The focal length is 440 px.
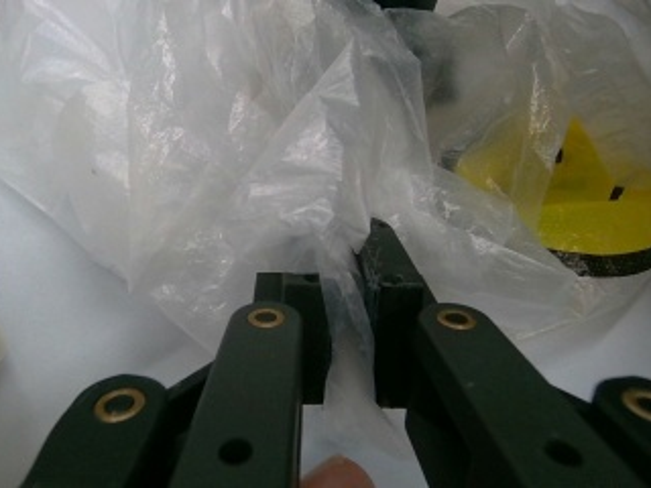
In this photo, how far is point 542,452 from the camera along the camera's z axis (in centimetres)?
4.8

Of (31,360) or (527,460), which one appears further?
(31,360)

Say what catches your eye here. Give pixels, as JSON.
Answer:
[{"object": "crumpled clear plastic bag", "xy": [214, 153]}]

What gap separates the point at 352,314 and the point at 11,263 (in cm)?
10.0

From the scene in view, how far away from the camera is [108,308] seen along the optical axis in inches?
4.54

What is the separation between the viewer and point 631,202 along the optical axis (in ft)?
0.421

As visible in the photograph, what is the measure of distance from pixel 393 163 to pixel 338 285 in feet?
0.115

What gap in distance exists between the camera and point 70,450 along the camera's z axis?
0.047 metres

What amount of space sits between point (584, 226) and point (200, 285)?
101 mm

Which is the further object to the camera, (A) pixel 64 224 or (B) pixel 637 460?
(A) pixel 64 224

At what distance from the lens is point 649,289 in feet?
0.517

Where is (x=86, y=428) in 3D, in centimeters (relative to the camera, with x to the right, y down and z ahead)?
(-2.8, 2.2, 5.0)

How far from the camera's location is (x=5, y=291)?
0.113 m

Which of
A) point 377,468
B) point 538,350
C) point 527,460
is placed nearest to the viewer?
point 527,460

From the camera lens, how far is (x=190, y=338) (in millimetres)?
103

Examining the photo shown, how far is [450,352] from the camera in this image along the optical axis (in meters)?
0.063

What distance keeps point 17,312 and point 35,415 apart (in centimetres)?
2.9

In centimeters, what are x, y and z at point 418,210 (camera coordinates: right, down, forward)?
(2.1, -0.8, 10.2)
